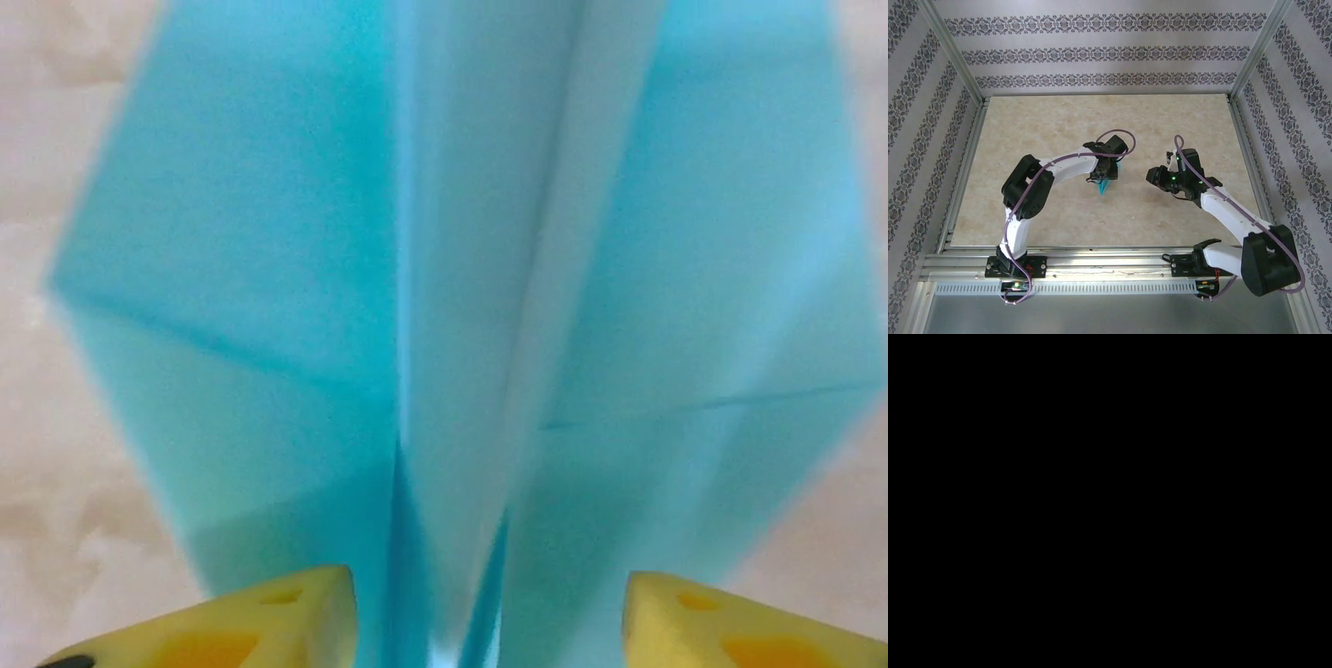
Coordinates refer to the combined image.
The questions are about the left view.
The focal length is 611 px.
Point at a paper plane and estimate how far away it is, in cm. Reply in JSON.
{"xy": [466, 279], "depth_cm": 10.3}
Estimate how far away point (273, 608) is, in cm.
7.7
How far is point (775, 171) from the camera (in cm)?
10.3
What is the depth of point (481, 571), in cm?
11.1
